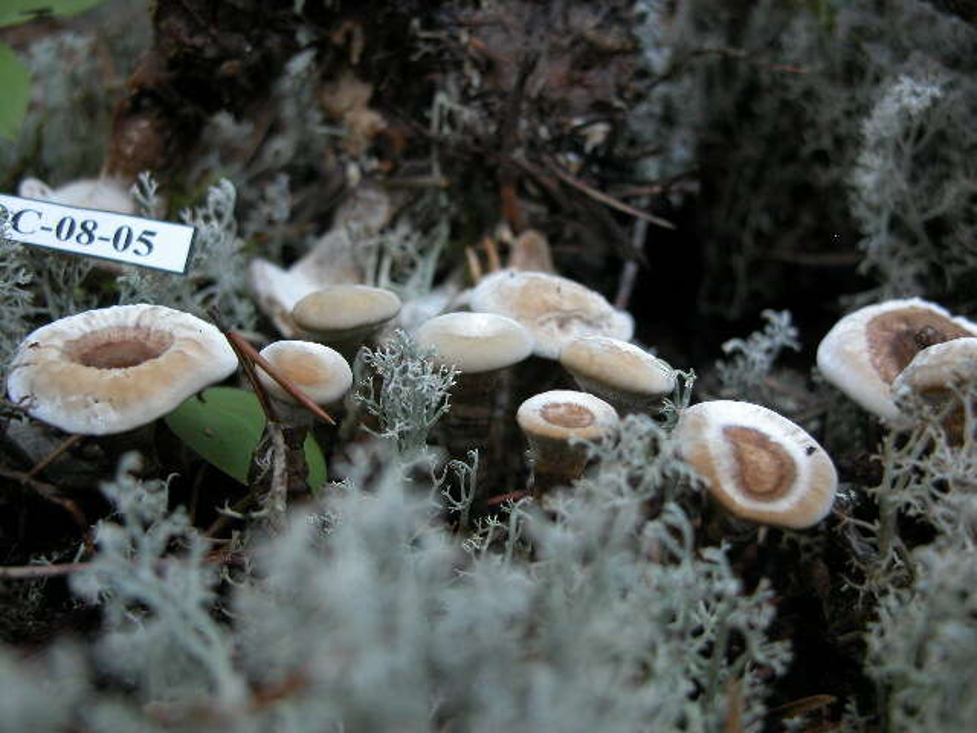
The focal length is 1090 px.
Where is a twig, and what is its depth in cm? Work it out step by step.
Pixel: (246, 367)
Edge pixels: (212, 309), (275, 420)
Size in the image = √((275 - 212)² + (420 - 309)²) = 128 px
Actual size ≈ 2.3 cm
Distance from the camera = focal length × actual size / size in the image = 1090 × 2.3 / 128 = 19.6 cm
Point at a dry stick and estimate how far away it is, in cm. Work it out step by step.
Pixel: (609, 199)
Edge pixels: (550, 168), (673, 228)
Size in the image = √((673 - 550)² + (228 - 168)²) = 137 px
Actual size ≈ 3.8 cm
Distance from the camera = focal length × actual size / size in the image = 1090 × 3.8 / 137 = 30.2 cm
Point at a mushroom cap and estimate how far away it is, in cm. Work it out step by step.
Pixel: (118, 368)
Edge pixels: (8, 387), (231, 350)
Size in the image = √((231 - 8)² + (387 - 350)²) = 226 px
Actual size ≈ 3.8 cm
Distance from the camera = focal length × actual size / size in the image = 1090 × 3.8 / 226 = 18.3 cm
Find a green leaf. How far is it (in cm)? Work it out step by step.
Pixel: (231, 432)
Edge pixels: (174, 410), (324, 471)
Size in the image = √((324 - 174)² + (471 - 410)²) = 162 px
Actual size ≈ 3.1 cm
Distance from the camera = focal length × actual size / size in the image = 1090 × 3.1 / 162 = 20.9 cm
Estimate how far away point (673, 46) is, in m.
0.352
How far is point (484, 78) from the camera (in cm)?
30.5
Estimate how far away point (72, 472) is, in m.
0.215
